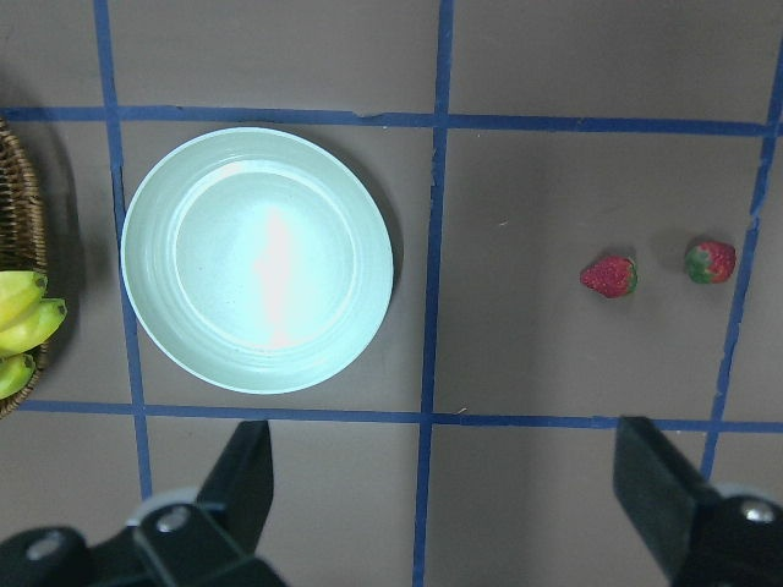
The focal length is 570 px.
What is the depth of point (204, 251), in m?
0.429
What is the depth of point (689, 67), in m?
0.399
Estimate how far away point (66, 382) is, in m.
0.466
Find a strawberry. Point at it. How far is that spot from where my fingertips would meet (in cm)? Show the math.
Where the fingertips would meet: at (442, 430), depth: about 15.9 cm
Strawberry: at (613, 275), depth: about 41.2 cm
Forward = object depth - fingertip depth = 41.2 - 15.9 = 25.3 cm
Right of the fingertips: about 14.1 cm
Down from the fingertips: about -5.0 cm
Straight-line distance = sqrt(forward^2 + right^2 + down^2) = sqrt(25.3^2 + 14.1^2 + (-5.0)^2) = 29.4 cm
